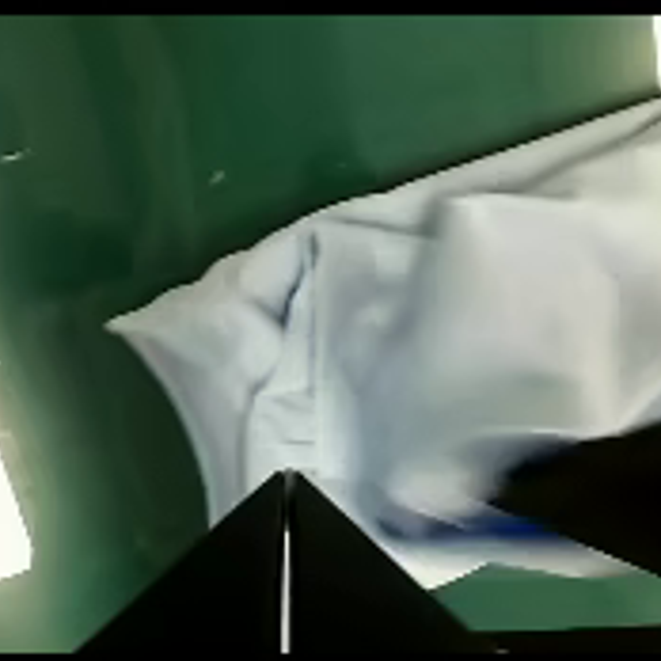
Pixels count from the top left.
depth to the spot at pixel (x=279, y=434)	38.2 centimeters
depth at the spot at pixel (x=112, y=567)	39.3 centimeters
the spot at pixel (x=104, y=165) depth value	35.9 centimeters
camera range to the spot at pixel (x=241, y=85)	37.0 centimeters
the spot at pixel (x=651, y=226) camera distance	39.7 centimeters
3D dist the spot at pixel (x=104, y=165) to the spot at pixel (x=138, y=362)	8.2 centimeters
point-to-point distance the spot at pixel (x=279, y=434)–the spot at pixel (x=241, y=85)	14.4 centimeters
